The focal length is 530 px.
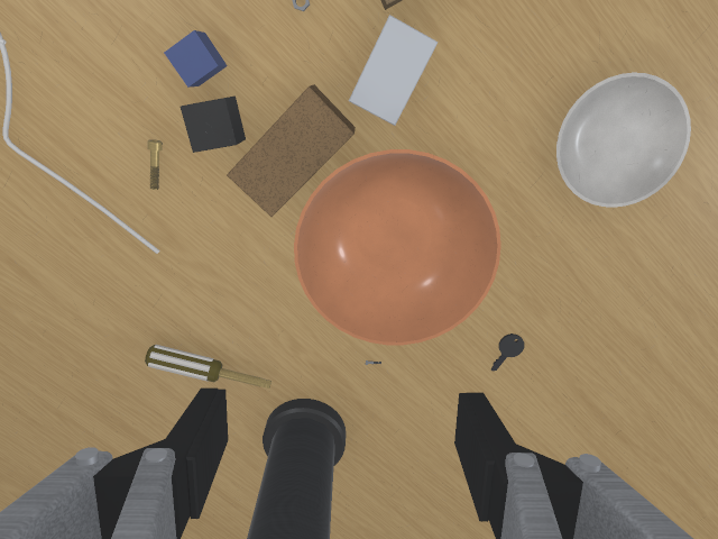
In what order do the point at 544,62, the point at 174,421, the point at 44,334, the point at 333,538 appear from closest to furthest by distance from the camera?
1. the point at 544,62
2. the point at 44,334
3. the point at 174,421
4. the point at 333,538

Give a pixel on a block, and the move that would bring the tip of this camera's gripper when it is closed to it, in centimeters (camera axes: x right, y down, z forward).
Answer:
(195, 58), offset (-12.5, -21.1, 26.5)

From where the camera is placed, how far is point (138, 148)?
475 millimetres

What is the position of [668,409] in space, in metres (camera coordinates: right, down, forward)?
(0.335, 0.151, 0.569)

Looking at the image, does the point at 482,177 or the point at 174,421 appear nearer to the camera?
the point at 482,177

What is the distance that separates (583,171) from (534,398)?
0.245 metres

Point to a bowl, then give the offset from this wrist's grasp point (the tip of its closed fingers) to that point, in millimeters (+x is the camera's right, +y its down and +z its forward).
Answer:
(397, 247), offset (42, -64, 348)

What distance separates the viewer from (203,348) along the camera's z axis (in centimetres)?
54.8

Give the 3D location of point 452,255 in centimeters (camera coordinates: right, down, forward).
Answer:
(8.8, -1.3, 49.4)

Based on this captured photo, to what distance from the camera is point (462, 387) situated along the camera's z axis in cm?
56.2

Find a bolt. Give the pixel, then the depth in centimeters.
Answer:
(154, 162), 46.9 centimeters

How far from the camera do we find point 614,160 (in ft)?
1.543

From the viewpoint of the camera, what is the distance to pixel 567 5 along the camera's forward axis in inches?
16.93

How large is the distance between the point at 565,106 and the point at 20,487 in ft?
2.361

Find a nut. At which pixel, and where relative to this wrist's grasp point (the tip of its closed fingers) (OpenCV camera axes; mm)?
(301,8), offset (-42, -255, 273)

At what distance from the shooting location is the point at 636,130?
0.461m

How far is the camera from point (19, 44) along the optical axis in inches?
17.51

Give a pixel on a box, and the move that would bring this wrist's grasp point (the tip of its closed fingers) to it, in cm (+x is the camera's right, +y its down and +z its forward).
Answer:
[292,151], offset (-4.9, -13.8, 27.0)

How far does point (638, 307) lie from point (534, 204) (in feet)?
0.513

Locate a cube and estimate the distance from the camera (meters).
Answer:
(213,124), 0.430 meters

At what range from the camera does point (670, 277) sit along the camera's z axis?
0.515m

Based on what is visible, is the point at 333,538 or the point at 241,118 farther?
the point at 333,538

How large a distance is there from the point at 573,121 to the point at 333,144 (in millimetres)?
209
